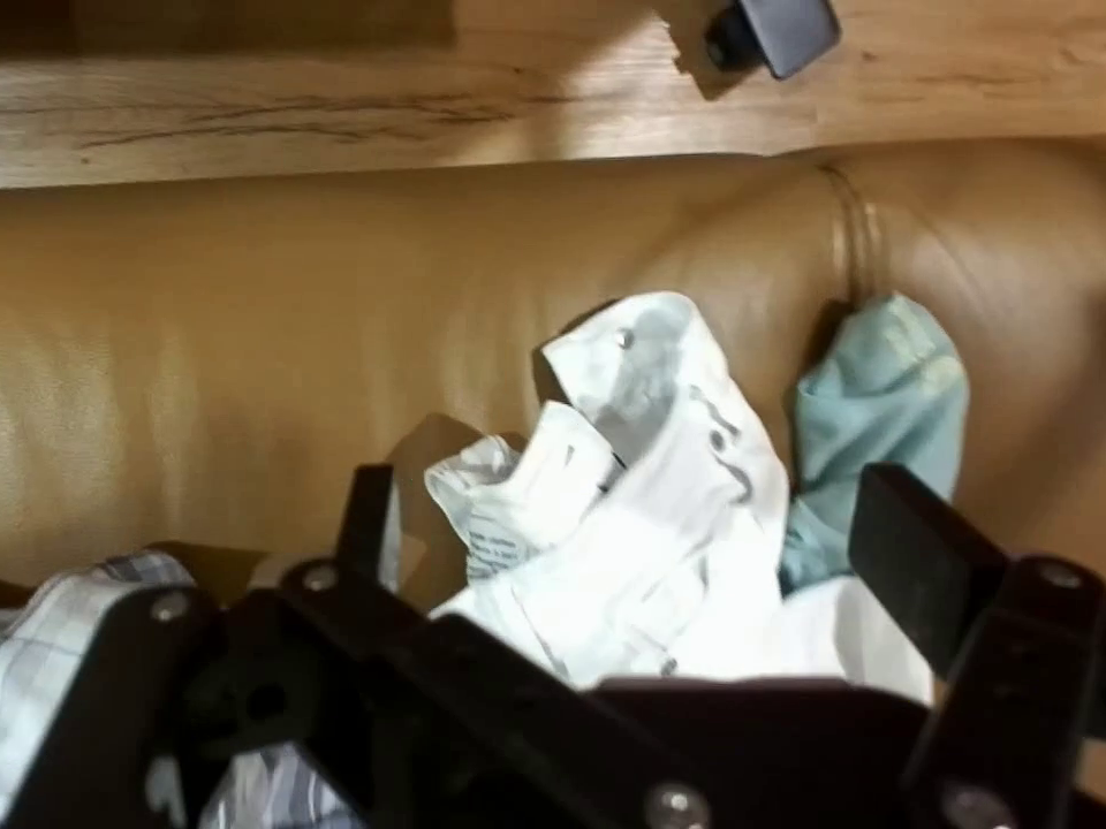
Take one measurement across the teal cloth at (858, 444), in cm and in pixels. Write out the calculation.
Real size ≈ 9.1 cm
Opposite edges: (794, 440), (962, 453)
Size in pixels = √((962 - 794)² + (453 - 440)²) = 169 px
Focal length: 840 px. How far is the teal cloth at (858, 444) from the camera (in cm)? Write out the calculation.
Depth = focal length · real size / size in pixels = 840 · 9.1 / 169 = 45.2 cm
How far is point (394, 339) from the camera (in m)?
0.378
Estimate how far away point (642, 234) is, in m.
0.412
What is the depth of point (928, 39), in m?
0.905
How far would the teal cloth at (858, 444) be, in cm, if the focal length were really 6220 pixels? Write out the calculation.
Depth = focal length · real size / size in pixels = 6220 · 9.1 / 169 = 334.9 cm
